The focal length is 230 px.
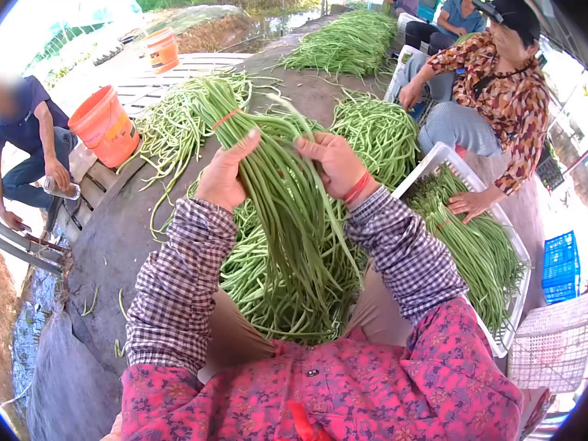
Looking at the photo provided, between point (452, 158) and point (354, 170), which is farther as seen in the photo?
point (452, 158)

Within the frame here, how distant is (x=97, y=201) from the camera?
824mm

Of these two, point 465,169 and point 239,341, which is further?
point 465,169

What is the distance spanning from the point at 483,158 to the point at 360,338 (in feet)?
4.881

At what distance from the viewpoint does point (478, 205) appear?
1.837 feet

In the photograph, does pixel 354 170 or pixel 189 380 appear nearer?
pixel 189 380

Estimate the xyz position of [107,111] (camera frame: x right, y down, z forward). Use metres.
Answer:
(-0.828, -0.492, 0.661)

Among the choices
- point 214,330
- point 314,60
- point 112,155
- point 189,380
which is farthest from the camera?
point 314,60

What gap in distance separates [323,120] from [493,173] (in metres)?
1.348

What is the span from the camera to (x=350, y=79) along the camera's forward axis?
1.206 m

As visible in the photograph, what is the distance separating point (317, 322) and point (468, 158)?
1.372 m

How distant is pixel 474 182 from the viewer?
23.18 inches

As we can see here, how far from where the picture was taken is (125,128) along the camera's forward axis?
83.8 centimetres

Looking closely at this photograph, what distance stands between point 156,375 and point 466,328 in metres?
0.329

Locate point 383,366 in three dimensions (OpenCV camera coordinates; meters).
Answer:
(0.111, 0.178, 0.219)

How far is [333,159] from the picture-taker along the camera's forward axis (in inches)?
11.01

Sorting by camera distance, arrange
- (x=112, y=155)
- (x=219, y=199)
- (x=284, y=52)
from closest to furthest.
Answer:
1. (x=219, y=199)
2. (x=112, y=155)
3. (x=284, y=52)

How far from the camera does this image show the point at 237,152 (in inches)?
10.43

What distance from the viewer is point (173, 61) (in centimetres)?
135.6

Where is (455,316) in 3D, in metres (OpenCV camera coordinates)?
(0.195, 0.115, 0.201)

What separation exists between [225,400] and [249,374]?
0.059m

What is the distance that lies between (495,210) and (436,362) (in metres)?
0.722

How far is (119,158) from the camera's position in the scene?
0.888 meters
